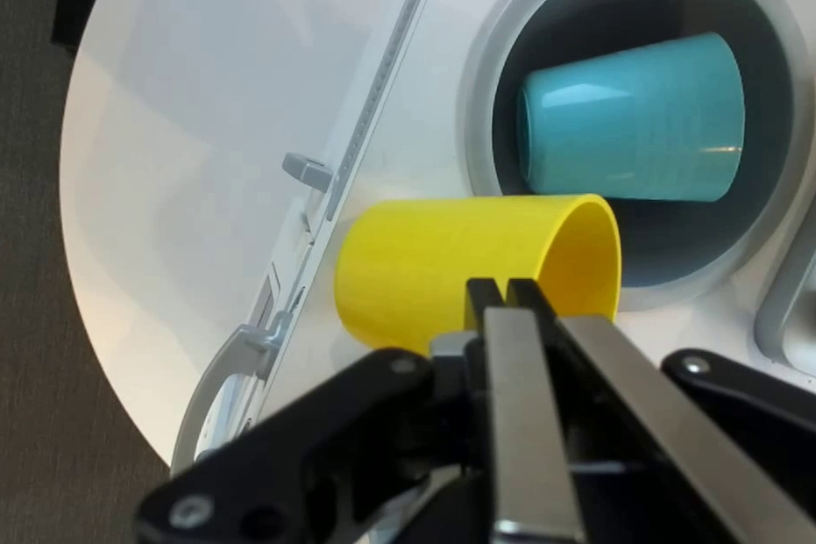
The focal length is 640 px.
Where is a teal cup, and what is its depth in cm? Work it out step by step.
Pixel: (630, 125)
Edge pixels: (631, 50), (631, 197)
Size in pixels = 197 - 50 = 147 px
Actual size ≈ 6.4 cm
Distance = focal length × actual size / size in pixels = 640 × 6.4 / 147 = 27.9 cm
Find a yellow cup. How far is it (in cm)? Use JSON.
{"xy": [393, 283], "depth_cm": 21.0}
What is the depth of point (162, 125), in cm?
65.3
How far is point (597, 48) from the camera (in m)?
0.30
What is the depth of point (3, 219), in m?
1.31
